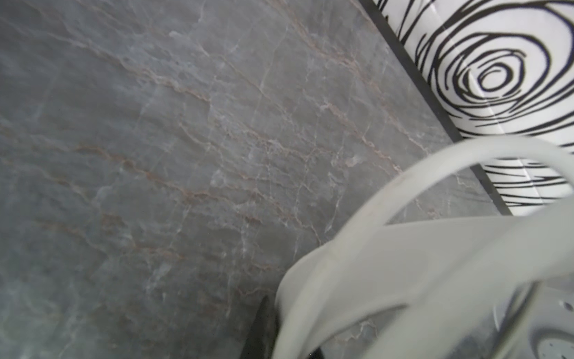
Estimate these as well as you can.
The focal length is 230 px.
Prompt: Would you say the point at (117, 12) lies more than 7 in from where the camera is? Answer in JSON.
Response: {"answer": false}

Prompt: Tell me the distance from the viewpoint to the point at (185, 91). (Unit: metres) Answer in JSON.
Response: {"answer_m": 0.09}

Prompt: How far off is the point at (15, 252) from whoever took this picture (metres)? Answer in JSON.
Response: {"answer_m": 0.07}

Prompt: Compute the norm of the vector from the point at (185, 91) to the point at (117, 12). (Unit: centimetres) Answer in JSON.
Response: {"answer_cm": 3}

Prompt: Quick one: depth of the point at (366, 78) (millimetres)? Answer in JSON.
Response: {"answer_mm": 134}

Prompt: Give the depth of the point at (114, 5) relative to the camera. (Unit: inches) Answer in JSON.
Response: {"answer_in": 3}

